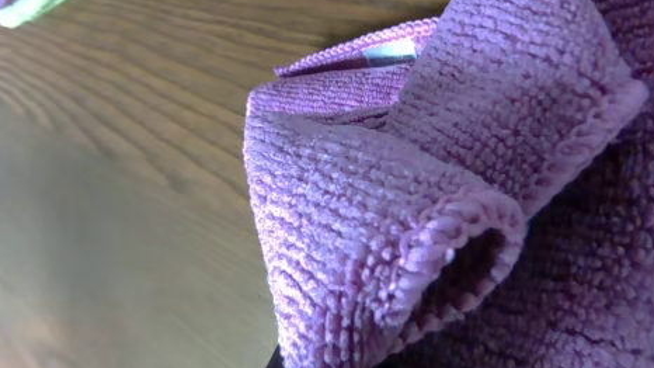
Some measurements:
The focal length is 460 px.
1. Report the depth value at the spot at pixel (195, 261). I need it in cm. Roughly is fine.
Close to 25 centimeters.
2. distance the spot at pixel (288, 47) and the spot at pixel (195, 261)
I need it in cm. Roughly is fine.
I'd say 13 centimeters.
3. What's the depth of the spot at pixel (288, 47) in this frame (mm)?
Approximately 196 millimeters.
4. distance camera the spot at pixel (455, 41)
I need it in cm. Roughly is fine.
I'd estimate 10 centimeters.
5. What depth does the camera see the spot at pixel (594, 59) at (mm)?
That's 84 millimeters.
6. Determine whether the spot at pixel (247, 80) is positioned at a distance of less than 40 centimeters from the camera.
yes
